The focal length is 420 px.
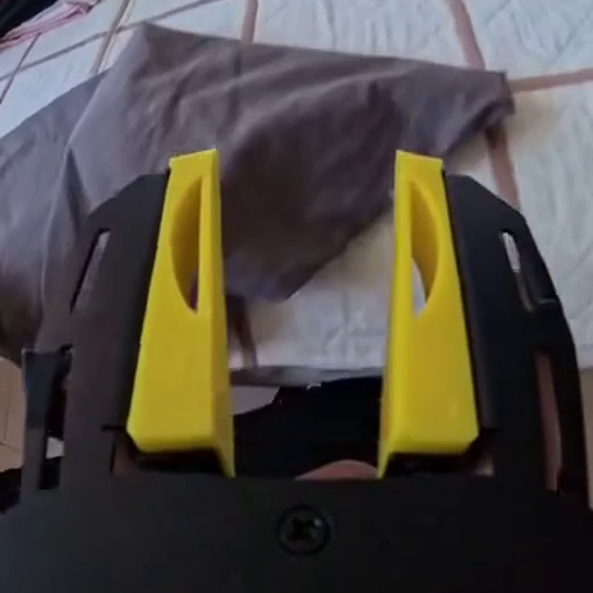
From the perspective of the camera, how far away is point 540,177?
23.4cm

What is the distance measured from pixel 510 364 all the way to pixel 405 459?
0.081ft

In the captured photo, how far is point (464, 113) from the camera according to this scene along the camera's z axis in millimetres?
242

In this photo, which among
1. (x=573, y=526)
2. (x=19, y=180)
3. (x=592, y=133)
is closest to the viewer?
(x=573, y=526)

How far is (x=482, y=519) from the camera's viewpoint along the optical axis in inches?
1.99

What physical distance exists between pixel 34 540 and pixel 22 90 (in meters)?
0.614

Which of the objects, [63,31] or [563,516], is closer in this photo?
[563,516]

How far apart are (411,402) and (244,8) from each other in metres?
0.434

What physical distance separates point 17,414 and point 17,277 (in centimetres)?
104.5

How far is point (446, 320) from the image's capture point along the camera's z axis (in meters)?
0.076

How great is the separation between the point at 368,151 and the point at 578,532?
0.804 feet

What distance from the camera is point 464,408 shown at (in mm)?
67

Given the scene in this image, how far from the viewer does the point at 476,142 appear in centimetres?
25.1

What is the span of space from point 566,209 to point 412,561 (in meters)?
0.250

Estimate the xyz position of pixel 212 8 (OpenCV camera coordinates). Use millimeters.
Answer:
(-95, -305, 384)

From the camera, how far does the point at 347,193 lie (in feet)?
0.847

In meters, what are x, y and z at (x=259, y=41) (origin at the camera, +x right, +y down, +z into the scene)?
(-0.036, -0.230, 0.342)

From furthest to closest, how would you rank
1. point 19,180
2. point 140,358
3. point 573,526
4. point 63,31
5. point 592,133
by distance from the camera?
point 63,31
point 19,180
point 592,133
point 140,358
point 573,526

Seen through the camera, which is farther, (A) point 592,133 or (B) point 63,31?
(B) point 63,31

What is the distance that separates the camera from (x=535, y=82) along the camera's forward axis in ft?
0.802

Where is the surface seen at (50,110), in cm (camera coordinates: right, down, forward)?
(-27.6, -19.3, 39.5)

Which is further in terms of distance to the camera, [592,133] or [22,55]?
[22,55]

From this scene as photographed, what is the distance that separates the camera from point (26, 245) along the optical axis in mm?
351
